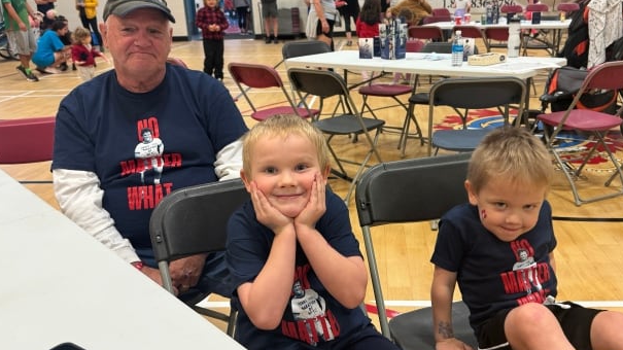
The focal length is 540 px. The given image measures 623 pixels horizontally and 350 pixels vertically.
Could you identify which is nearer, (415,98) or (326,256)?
(326,256)

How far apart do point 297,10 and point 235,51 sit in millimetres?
2990

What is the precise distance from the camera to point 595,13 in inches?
189

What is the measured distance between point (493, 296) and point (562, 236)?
207 cm

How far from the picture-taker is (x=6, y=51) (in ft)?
47.6

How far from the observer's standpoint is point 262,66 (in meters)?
4.13

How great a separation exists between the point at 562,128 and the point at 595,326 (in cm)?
276

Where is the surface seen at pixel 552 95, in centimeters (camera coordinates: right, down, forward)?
(199, -66, 435)

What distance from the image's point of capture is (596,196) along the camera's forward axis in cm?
386

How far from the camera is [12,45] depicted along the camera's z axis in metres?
10.8

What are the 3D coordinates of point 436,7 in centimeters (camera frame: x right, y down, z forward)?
(358, -480, 1533)

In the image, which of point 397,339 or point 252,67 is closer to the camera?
point 397,339

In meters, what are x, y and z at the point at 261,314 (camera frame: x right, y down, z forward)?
(-0.11, 0.32, 1.25)

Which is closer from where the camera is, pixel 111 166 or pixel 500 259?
pixel 500 259

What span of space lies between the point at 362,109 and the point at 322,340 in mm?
4484

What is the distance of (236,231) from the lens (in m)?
1.40

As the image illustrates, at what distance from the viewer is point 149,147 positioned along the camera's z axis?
6.29ft

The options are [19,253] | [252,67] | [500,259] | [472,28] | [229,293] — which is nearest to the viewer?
[19,253]

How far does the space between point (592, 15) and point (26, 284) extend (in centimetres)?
517

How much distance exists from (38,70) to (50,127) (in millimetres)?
10093

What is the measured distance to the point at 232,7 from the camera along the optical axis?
18.8 meters

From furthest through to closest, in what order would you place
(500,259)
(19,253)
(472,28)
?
(472,28)
(500,259)
(19,253)

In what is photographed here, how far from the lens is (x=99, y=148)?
75.5 inches
